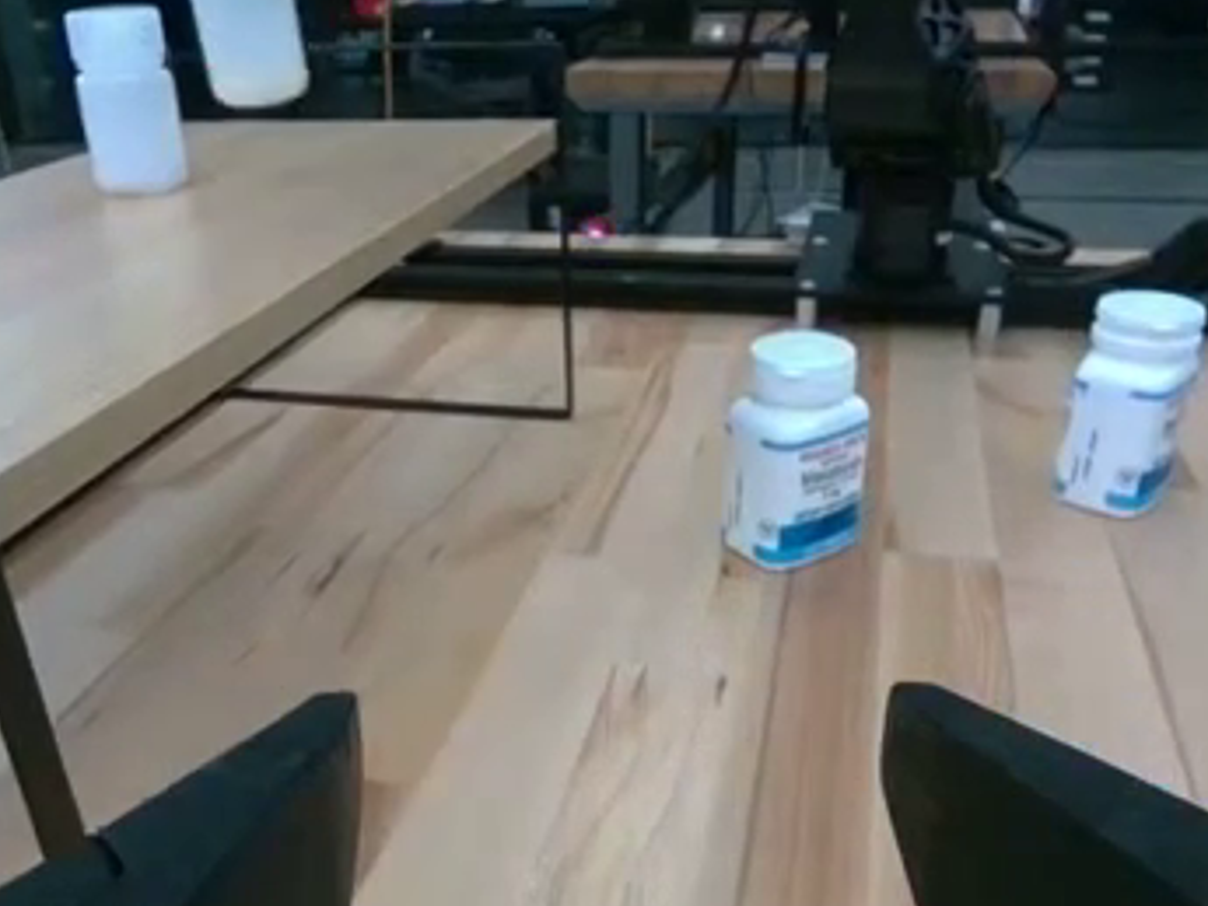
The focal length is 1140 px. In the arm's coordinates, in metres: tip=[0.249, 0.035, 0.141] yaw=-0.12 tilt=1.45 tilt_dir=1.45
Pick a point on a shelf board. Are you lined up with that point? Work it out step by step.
Shelf board: pixel (278, 197)
Where the gripper would land if lowered vertically: below the image
Error right in the image ~ -0.093 m
Error up in the image ~ 0.321 m
Image right, in the arm's axes = (cos(yaw), sin(yaw)) = (cos(-0.12), sin(-0.12)) = (0.993, -0.120)
Image up, in the arm's axes = (-sin(yaw), cos(yaw)) = (0.120, 0.993)
Move = error right * image right + error up * image up = -0.093 * (0.993, -0.120) + 0.321 * (0.120, 0.993) = (-0.054, 0.330) m
New position = tip + move = (0.249, 0.035) + (-0.054, 0.330) = (0.195, 0.365) m
Length of the move = sqrt((-0.054)**2 + 0.330**2) = 0.334 m
Lined up (within 0.02 m)? 0.334 >= 0.02, so no
